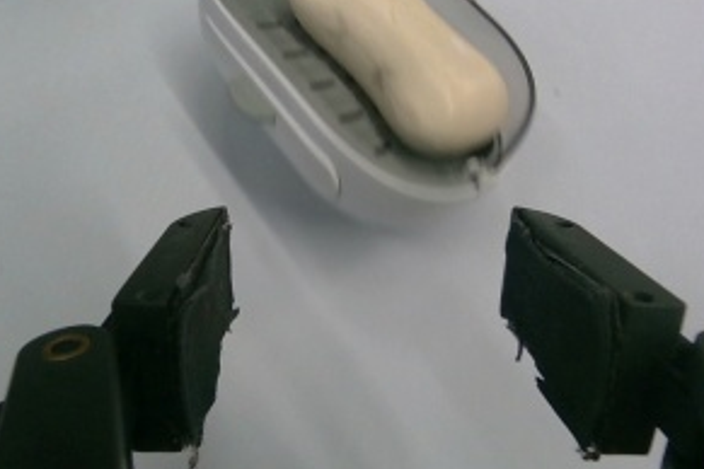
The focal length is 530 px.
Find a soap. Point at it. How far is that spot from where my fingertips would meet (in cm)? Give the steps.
Where the fingertips would meet: pixel (364, 247), depth ≈ 11.2 cm
Soap: pixel (431, 83), depth ≈ 16.0 cm
Forward = object depth − fingertip depth = 16.0 − 11.2 = 4.8 cm
Right of the fingertips ≈ 2.4 cm
Down from the fingertips ≈ -4.7 cm
Distance = √(forward² + right² + down²) = √(4.8² + 2.4² + (-4.7)²) = 7.1 cm
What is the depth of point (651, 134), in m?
0.239
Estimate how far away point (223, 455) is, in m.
0.177
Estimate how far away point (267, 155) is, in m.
0.221
